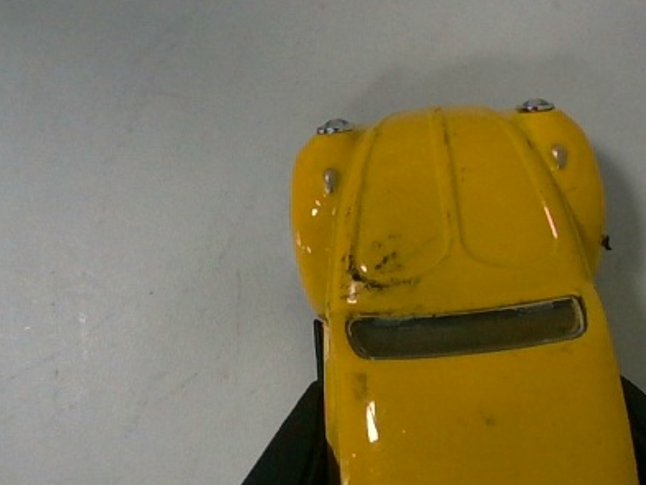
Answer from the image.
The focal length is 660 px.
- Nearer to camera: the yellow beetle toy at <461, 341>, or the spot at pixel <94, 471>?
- The yellow beetle toy at <461, 341>
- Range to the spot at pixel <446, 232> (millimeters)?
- Roughly 87 millimeters
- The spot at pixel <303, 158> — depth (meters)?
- Roughly 0.098 meters
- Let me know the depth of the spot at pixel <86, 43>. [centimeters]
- Roughly 13.0 centimeters
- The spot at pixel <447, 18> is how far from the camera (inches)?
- Roughly 4.8 inches
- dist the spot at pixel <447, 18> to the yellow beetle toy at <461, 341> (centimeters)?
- Roughly 6.9 centimeters
